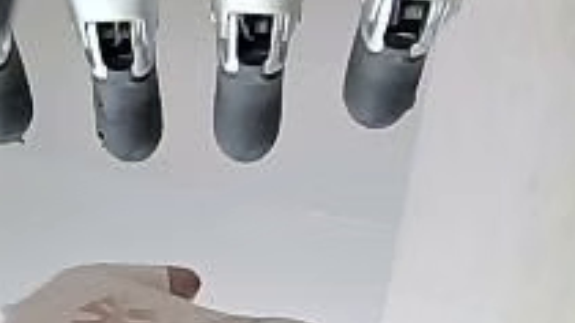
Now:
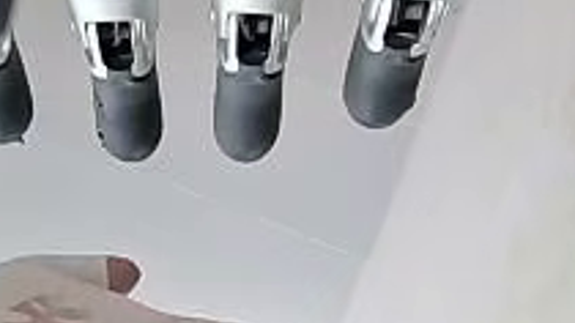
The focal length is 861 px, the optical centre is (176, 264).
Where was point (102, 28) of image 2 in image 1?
on the gripper
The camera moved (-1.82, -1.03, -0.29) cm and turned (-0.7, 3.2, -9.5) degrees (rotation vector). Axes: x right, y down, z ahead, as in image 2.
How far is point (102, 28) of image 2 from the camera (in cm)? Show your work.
In image 1: it moves with the camera, so can't triangulate
Depth by eye ≈ 16.4 cm
